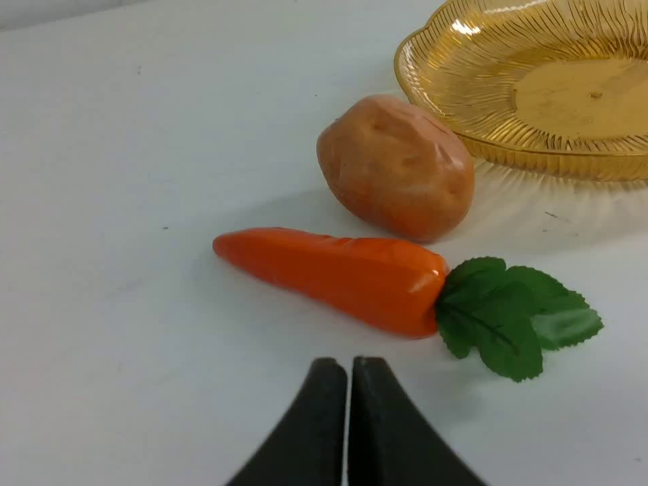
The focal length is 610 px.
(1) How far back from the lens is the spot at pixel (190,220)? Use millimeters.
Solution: about 377 mm
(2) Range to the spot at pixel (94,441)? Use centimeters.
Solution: about 26.8 cm
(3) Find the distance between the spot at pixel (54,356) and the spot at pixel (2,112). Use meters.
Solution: about 0.328 m
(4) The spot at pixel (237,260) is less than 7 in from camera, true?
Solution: nope
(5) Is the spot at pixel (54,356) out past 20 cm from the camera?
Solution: yep
